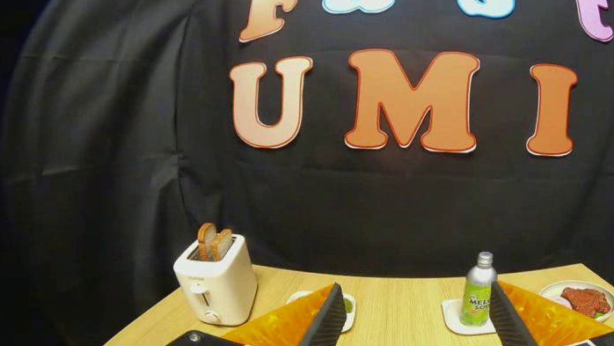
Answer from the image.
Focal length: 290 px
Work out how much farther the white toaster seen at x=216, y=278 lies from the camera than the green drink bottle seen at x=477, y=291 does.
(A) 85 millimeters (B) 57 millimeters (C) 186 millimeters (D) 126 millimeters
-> (A)
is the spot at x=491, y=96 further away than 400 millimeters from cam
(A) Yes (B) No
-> (A)
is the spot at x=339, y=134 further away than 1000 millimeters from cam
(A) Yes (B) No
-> (B)
